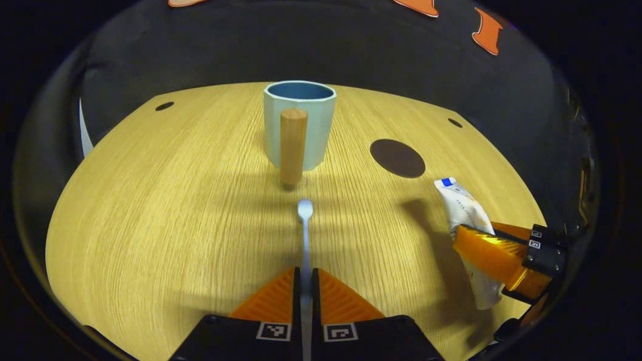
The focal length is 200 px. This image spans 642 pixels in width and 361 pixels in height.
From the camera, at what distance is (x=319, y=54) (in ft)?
1.403

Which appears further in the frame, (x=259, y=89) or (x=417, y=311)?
(x=259, y=89)

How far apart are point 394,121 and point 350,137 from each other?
137 millimetres

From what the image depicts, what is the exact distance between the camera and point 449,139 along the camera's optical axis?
1.151ft

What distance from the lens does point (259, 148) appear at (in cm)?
23.6

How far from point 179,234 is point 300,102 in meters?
0.168

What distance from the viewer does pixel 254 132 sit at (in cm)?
26.3

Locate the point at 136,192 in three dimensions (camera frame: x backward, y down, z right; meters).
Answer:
(-0.158, 0.010, -0.216)

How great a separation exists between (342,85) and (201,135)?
0.432m

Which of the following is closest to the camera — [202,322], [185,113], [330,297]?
[202,322]

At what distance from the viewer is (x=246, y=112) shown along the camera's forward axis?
0.308 m

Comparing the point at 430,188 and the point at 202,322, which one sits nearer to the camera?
the point at 202,322

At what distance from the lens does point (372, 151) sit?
10.19 inches

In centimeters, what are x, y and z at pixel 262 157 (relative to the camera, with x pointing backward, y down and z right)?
(-22.5, -3.2, -6.7)

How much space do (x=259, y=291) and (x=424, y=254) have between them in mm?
148

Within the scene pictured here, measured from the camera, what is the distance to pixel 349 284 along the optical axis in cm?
13.2

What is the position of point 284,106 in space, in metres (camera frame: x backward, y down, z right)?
(-0.159, -0.073, -0.030)

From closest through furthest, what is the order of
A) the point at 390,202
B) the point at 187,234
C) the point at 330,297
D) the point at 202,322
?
the point at 202,322, the point at 330,297, the point at 187,234, the point at 390,202

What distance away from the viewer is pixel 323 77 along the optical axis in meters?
0.496

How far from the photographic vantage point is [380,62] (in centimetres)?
44.7

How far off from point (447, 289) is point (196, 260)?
22.6cm

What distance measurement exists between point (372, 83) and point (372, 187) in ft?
1.517

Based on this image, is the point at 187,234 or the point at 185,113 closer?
the point at 187,234
